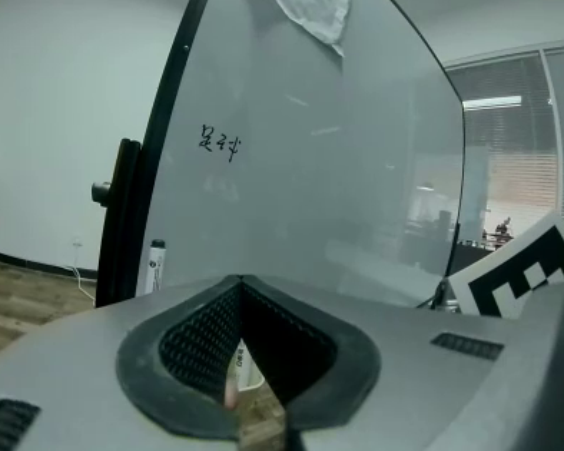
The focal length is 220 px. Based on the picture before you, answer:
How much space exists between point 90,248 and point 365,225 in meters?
2.073

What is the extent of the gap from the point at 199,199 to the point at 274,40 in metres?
0.226

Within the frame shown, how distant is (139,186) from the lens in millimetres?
173

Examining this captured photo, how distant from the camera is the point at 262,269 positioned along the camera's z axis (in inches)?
11.19

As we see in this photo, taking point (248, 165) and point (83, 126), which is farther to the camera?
point (83, 126)

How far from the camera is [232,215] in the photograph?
0.241m

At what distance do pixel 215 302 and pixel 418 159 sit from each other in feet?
1.968

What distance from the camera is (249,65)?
8.10 inches

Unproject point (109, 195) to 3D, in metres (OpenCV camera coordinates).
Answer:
(-0.153, -0.020, 0.155)

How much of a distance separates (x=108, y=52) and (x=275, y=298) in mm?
2199

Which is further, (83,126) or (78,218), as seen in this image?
(78,218)

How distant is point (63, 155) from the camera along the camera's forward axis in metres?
1.103

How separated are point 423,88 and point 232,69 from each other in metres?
0.590

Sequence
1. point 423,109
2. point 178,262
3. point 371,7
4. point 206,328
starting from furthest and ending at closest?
point 423,109 → point 371,7 → point 178,262 → point 206,328

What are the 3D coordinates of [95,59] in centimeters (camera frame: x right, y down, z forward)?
(-149.6, -128.2, 98.8)

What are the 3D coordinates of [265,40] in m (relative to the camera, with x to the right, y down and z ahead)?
(-0.012, -0.229, 0.208)

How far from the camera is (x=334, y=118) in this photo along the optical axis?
301 millimetres

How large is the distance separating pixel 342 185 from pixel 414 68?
454 mm

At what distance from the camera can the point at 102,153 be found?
1.300m

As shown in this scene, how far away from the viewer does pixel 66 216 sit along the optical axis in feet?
4.132

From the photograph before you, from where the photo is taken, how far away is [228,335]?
0.100 metres

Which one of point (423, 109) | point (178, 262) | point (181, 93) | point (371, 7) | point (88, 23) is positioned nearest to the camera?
point (181, 93)

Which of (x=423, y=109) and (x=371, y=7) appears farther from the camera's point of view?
(x=423, y=109)
